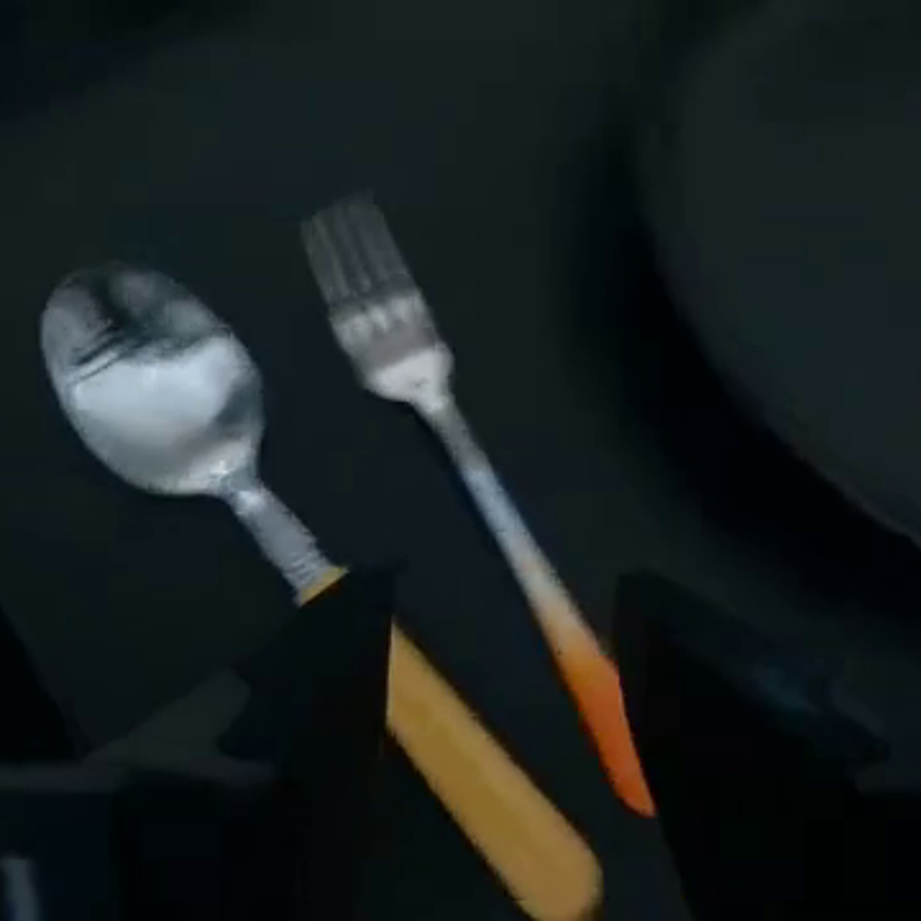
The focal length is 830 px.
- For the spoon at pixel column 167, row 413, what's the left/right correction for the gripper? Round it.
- 7cm left
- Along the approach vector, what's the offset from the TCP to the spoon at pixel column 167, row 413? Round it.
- 8cm
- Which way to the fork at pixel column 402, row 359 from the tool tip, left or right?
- Left
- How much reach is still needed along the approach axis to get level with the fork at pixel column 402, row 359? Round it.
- 10cm
